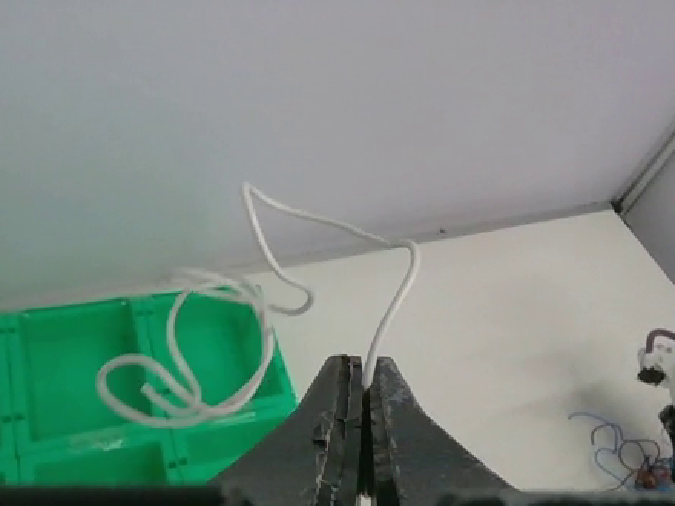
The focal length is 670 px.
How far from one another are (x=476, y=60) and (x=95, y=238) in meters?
0.45

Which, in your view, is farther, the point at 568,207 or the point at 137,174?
the point at 568,207

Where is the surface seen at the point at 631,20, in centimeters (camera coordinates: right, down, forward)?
(34.4, -27.1, 76.3)

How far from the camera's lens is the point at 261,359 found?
2.165 feet

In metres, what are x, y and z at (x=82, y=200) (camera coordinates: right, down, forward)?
(-0.246, -0.050, 0.655)

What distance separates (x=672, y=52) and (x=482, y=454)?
0.57 metres

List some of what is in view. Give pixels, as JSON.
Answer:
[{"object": "white cable", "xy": [391, 298]}]

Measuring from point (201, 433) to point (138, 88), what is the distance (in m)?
0.31

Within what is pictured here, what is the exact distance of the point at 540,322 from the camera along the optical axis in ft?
2.88

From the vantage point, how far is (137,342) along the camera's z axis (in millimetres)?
633

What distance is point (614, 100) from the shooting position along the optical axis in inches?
34.60

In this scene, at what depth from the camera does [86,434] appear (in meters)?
0.56

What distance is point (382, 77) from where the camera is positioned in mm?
684

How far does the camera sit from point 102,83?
0.57 meters

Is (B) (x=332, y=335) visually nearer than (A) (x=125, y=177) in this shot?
No

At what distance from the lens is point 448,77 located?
721 mm

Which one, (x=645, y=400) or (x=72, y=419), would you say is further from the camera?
(x=645, y=400)

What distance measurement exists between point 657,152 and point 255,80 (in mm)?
707
